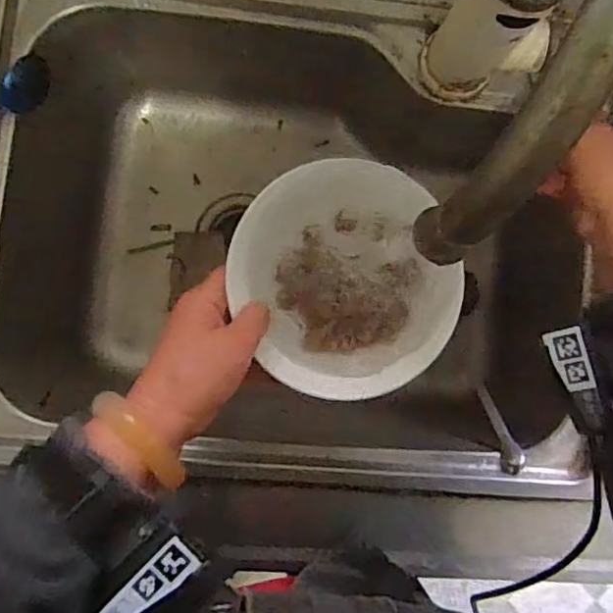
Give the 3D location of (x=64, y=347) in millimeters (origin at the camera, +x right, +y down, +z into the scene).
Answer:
(-279, 45, 711)

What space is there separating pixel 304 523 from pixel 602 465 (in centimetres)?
27.6

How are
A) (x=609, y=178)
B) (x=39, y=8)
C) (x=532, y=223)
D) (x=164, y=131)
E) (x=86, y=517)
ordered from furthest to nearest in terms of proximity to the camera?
(x=164, y=131) → (x=532, y=223) → (x=39, y=8) → (x=609, y=178) → (x=86, y=517)

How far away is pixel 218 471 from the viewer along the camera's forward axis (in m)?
0.538

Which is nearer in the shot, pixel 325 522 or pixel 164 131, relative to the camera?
pixel 325 522

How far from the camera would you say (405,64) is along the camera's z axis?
1.728 ft

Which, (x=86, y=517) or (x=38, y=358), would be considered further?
(x=38, y=358)

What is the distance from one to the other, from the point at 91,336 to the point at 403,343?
1.386ft

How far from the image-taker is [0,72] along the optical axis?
0.505m

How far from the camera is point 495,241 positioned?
699mm

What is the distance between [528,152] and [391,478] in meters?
0.412

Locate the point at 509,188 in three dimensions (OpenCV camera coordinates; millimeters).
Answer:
(70, -41, 196)

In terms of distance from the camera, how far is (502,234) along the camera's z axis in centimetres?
68.6

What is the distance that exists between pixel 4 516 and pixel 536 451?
1.412ft

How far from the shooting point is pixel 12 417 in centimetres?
53.3

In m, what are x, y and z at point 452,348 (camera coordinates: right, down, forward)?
(0.180, 0.050, 0.722)

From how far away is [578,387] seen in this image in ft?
1.182

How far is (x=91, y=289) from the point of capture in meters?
0.714

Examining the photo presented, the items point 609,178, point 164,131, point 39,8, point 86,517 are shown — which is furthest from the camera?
point 164,131

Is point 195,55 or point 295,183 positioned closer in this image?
point 295,183

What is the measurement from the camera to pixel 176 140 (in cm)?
72.4

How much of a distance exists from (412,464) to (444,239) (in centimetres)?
35.3

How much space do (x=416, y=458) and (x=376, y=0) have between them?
42.3 centimetres
